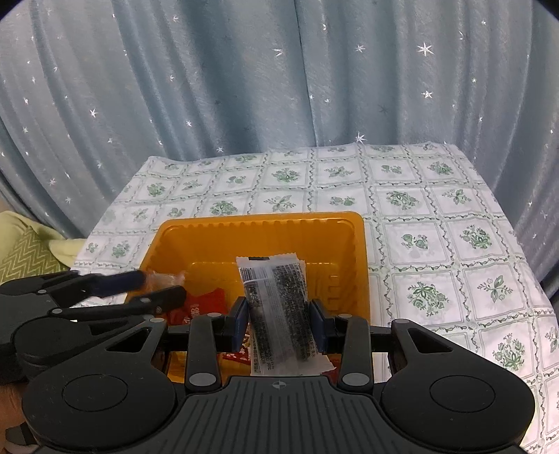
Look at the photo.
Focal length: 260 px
Is the spot at pixel (294, 160) more than 30 centimeters from where the picture was taken? True or false? true
I'm wondering how far the spot at pixel (133, 49) is from the spot at pixel (294, 160). Reply in plain English. Looks like 47.0 centimeters.
Which lies at a shorter distance from the camera: the spot at pixel (133, 49) or the spot at pixel (338, 349)? Reply in plain English. The closer one is the spot at pixel (338, 349).
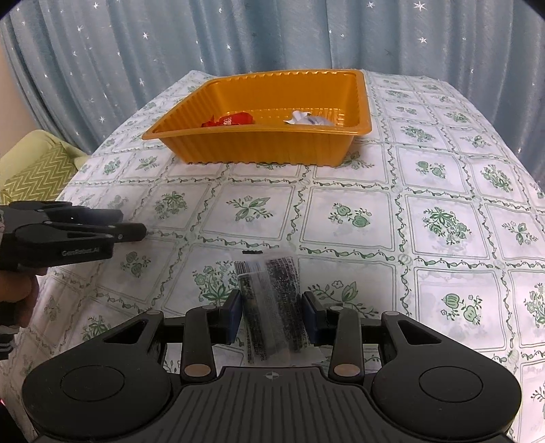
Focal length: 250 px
Is the spot at pixel (192, 208) more than 20 centimeters from where the picture was taken? True or false? true
I'm wondering how far the spot at pixel (192, 208) is from the spot at pixel (364, 67). Reply in plain English. Looks like 64.3 centimeters.
Which lies at a shorter distance from the camera: the spot at pixel (364, 67) or the spot at pixel (262, 342)? Reply in plain English. The closer one is the spot at pixel (262, 342).
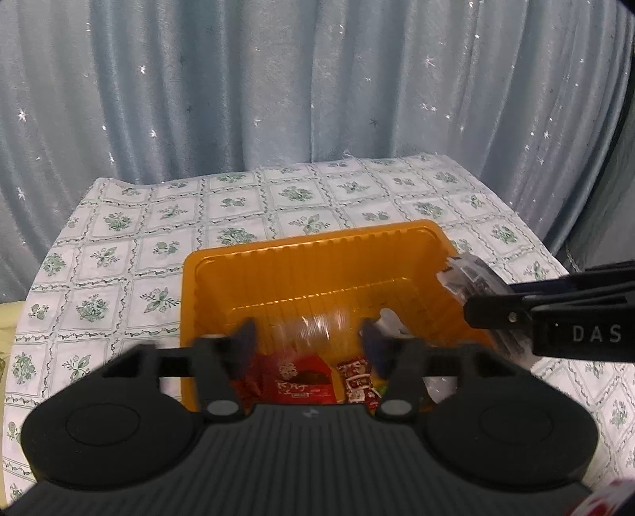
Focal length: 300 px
Is the spot at pixel (215, 102) more than 37 centimeters from where the picture was taken? True or false? true
I'm wondering how far the spot at pixel (177, 195) is from the spot at pixel (341, 18). Reply in plain English. Looks like 41.8 centimeters.
Which lies at a shorter distance from the camera: the spot at pixel (177, 195) or the spot at pixel (530, 439)? Reply in plain English. The closer one is the spot at pixel (530, 439).
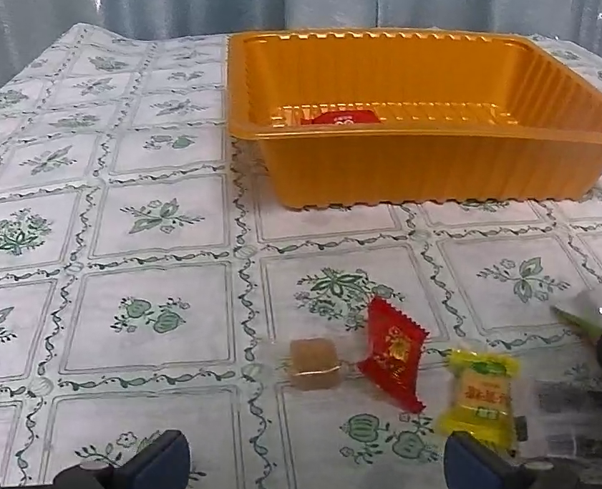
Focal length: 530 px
Is the spot at pixel (452, 66) more than 72 centimeters from where the picture was taken? True or false? false
I'm wondering how far the spot at pixel (187, 230) is from the spot at pixel (237, 28). Reply in plain English. Looks like 54.8 centimeters.
Which lies at a shorter distance from the camera: the spot at pixel (149, 251) or the spot at pixel (237, 28)? Reply in plain English. The closer one is the spot at pixel (149, 251).
